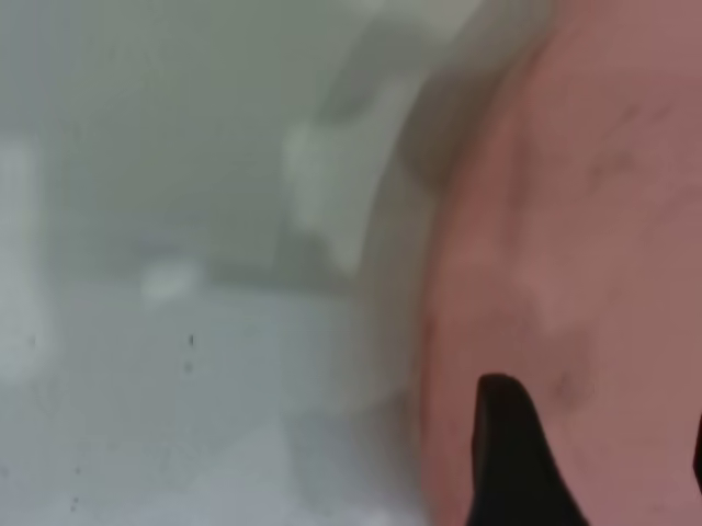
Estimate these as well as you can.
Tell me the distance from the camera to the spot at pixel (449,48). Use millimetres. 146
What's the camera depth reading for the spot at pixel (446,98), in millimetres? 148
What distance separates the spot at pixel (54,445) from the camera, in millimetres? 133
Tell me how far into the scene the spot at pixel (305,27) sits, measured from the camera. Use millimetres. 134
